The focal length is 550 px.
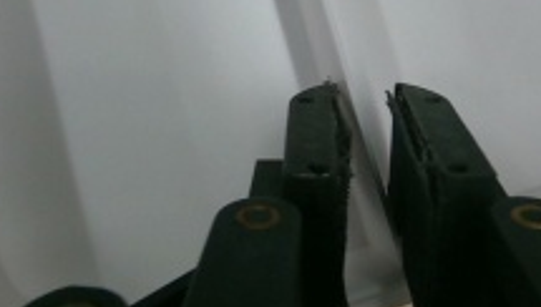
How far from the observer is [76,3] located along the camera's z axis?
0.190 m

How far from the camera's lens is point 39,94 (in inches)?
7.52

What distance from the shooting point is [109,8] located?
18.9 centimetres

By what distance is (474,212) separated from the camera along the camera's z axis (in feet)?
0.241

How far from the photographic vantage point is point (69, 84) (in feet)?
0.626

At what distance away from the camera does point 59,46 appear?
19.1cm

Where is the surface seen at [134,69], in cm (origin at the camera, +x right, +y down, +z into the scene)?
(-4.6, -2.9, 19.0)

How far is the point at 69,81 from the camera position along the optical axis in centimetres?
19.1

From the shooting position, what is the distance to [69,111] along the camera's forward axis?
0.190 metres

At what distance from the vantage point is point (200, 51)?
188 millimetres
